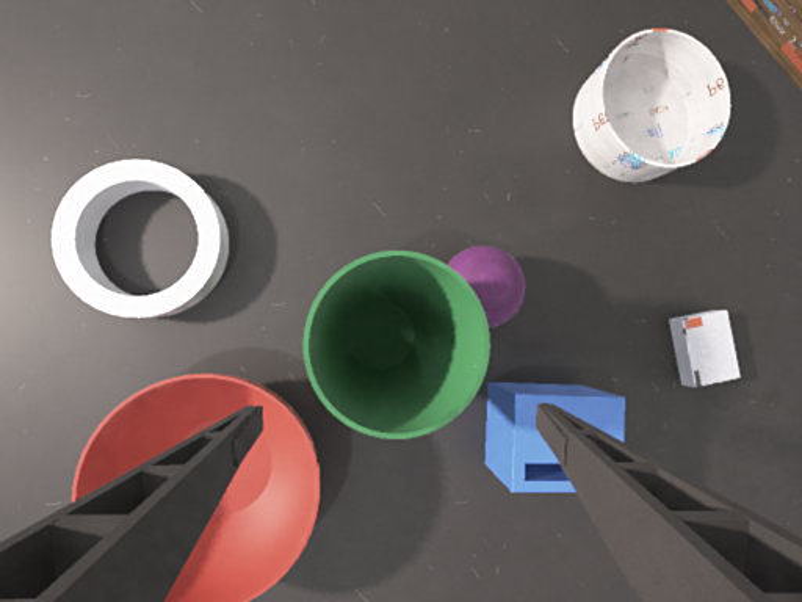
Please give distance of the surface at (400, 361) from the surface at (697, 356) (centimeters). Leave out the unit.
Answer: 22.4
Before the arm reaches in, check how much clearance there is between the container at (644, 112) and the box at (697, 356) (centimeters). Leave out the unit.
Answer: 11.0
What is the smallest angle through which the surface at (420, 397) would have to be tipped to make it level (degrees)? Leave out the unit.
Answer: 83
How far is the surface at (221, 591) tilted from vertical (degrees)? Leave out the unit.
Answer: 11
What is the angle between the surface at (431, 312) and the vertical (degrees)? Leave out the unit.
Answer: 9
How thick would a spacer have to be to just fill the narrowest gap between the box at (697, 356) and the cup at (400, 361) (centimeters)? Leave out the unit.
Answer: 19.6
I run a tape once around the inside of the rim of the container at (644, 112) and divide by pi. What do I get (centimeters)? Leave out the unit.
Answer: 9.6
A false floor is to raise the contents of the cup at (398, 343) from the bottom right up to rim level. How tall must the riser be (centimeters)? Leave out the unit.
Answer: 12.1
